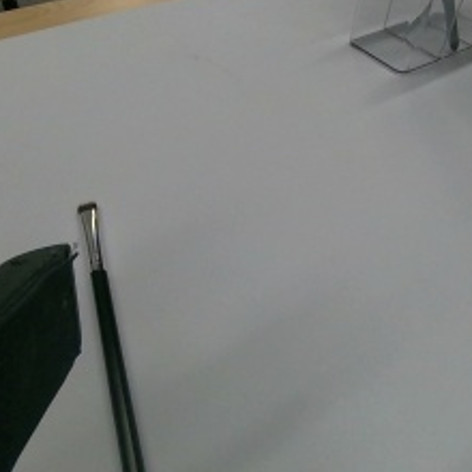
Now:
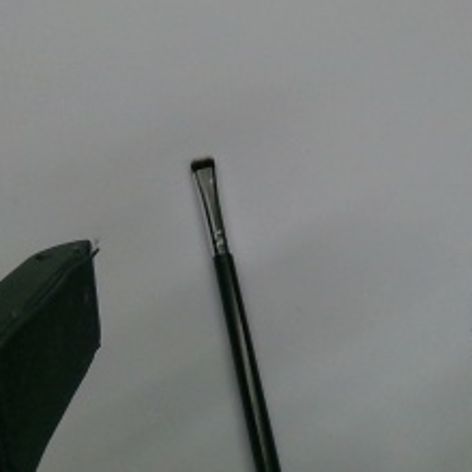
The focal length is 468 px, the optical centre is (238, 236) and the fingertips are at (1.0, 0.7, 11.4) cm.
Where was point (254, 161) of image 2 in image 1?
[131, 202]
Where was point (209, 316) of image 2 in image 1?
[84, 320]
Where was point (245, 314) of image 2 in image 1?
[115, 318]
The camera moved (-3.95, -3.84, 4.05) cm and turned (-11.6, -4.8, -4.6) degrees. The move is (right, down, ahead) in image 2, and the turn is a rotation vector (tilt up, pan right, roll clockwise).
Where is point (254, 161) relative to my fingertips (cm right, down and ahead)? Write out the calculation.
Match in image 1: (131, 202)
Lens distortion: small
Corrected for the turn = (131, 202) rotated by (11.6, 4.8, 4.6) degrees = (175, 98)
Disparity in x = 175 - 254 = -79 px
Pixels from centre = 175 - 238 = -63 px
Depth = (focal length * move right - pixels from centre * move ahead) / disparity = (468 * (-3.95) - (-63) * 4.05) / (-79) = (-1848.6 - (-255.15)) / (-79) = -1593.45 / (-79) = 20.2 cm
Right of the camera = (x - centre x) * depth / focal length = (254 - 238) * 20.2 / 468 = 0.7 cm
Down from the camera = (y - centre y) * depth / focal length = (161 - 236) * 20.2 / 468 = -3.2 cm
From the fingertips = (right, down, depth) - fingertips = (0.7, -3.2, 20.2) - (1.0, 0.7, 11.4) = (-0.3, -3.9, 8.8) cm
Between the fingers? no
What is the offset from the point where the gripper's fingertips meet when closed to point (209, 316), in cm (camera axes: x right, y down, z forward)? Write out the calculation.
Match in image 1: (84, 320)
Lens distortion: small
Corrected for the turn = (84, 320) rotated by (11.6, 4.8, 4.6) degrees = (126, 213)
Disparity in y = 213 - 316 = -103 px
Pixels from centre = 213 - 236 = -23 px
Depth = (focal length * move down - pixels from centre * move ahead) / disparity = (468 * (-3.84) - (-23) * 4.05) / (-103) = (-1797.12 - (-93.15)) / (-103) = -1703.97 / (-103) = 16.5 cm
Right of the camera = (x - centre x) * depth / focal length = (209 - 238) * 16.5 / 468 = -1.0 cm
Down from the camera = (y - centre y) * depth / focal length = (316 - 236) * 16.5 / 468 = 2.8 cm
From the fingertips = (right, down, depth) - fingertips = (-1.0, 2.8, 16.5) - (1.0, 0.7, 11.4) = (-2.0, 2.1, 5.1) cm
Between the fingers? no
